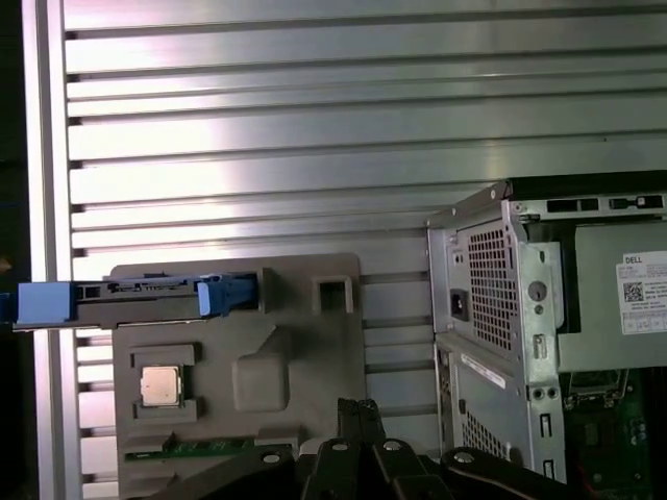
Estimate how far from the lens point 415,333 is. About 36.6 cm.
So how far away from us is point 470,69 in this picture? About 37.7 cm.
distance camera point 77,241 About 36.4 cm.
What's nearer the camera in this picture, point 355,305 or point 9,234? Point 355,305.
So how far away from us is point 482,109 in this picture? About 37.6 cm.
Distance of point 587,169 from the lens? About 37.8 cm.
